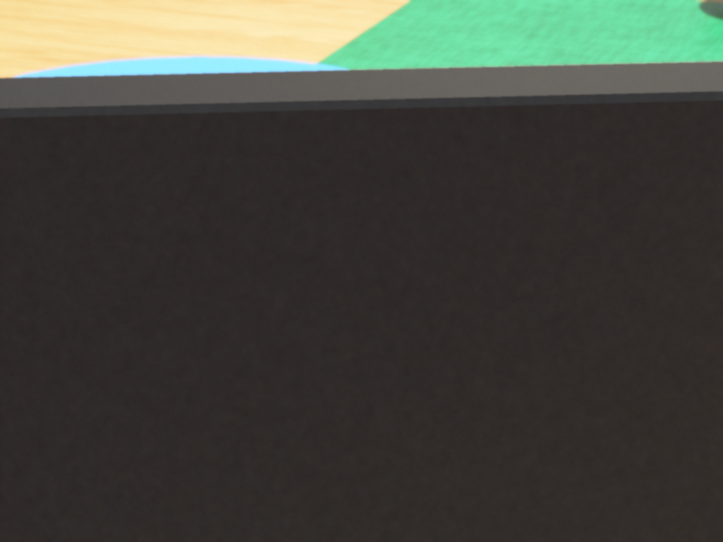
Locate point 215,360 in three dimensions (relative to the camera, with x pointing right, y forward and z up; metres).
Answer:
(-0.026, 0.388, -0.016)

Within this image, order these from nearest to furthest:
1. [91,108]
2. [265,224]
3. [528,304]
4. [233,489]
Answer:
[91,108], [265,224], [528,304], [233,489]

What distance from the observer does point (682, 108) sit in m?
0.337

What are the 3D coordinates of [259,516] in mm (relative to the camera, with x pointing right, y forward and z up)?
(-20, 435, -49)

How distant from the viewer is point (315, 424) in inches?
16.05

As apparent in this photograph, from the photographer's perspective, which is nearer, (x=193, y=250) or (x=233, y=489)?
(x=193, y=250)

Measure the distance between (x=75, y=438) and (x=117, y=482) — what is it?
0.018 m

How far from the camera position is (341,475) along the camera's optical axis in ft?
1.389

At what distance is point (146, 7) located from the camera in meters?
1.149

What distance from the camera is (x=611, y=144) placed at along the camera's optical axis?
34.3 cm

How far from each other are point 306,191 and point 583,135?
0.148 feet

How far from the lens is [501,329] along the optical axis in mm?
385

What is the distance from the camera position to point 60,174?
0.342 meters

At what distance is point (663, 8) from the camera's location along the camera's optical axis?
1136 millimetres

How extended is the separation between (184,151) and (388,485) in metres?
0.113

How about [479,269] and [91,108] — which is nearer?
[91,108]

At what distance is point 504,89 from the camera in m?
0.335

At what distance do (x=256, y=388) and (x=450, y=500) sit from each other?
5.8 cm

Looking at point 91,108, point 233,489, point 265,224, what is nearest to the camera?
point 91,108

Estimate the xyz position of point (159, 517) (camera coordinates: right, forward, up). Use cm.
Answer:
(-4.0, 43.3, -4.9)

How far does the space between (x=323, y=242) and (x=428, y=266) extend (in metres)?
0.020
